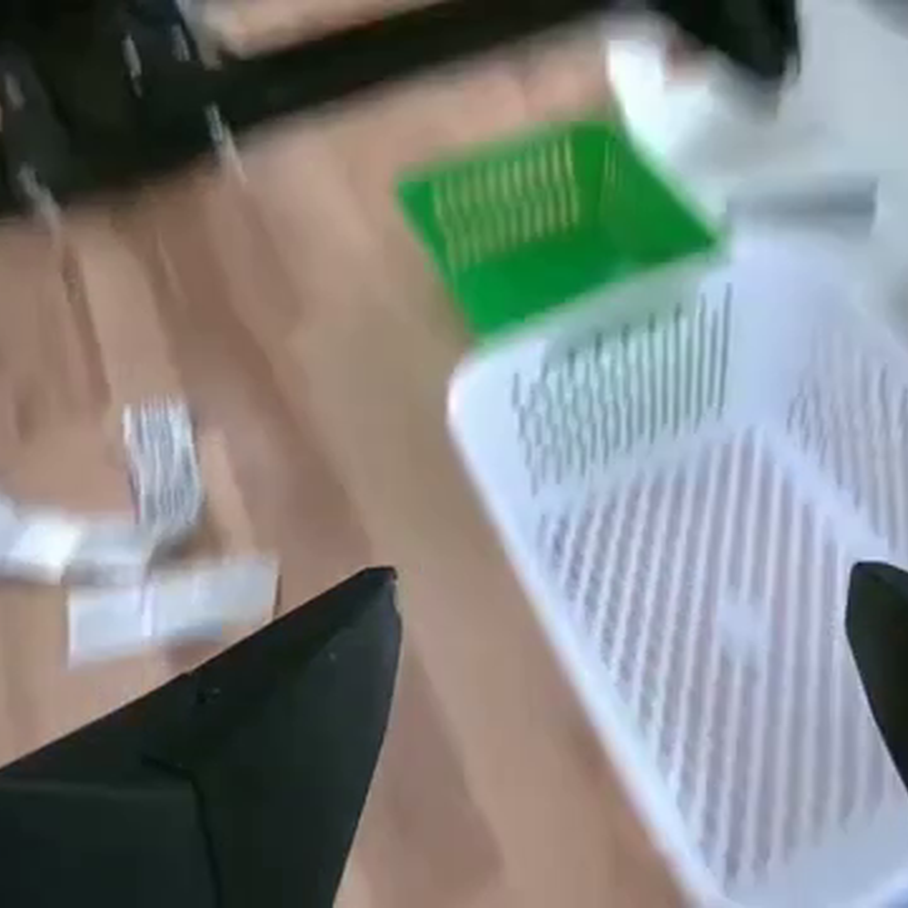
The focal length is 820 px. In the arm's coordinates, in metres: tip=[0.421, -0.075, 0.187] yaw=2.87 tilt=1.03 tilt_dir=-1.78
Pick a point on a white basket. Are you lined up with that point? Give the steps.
White basket: at (798, 581)
Where the gripper would land if it went straight down: (649, 810)
Gap right in the image ≈ 0.062 m
Gap up in the image ≈ 0.102 m
Image right, in the arm's axes = (cos(yaw), sin(yaw)) = (cos(2.87), sin(2.87)) = (-0.963, 0.268)
Image up, in the arm's axes = (-sin(yaw), cos(yaw)) = (-0.268, -0.963)
Move = gap right * image right + gap up * image up = 0.062 * (-0.963, 0.268) + 0.102 * (-0.268, -0.963) = (-0.087, -0.082) m
New position = tip + move = (0.421, -0.075) + (-0.087, -0.082) = (0.334, -0.157) m
Distance to move = sqrt((-0.087)^2 + (-0.082)^2) = 0.120 m
Lined up (within 0.02 m)? 0.120 >= 0.02, so no
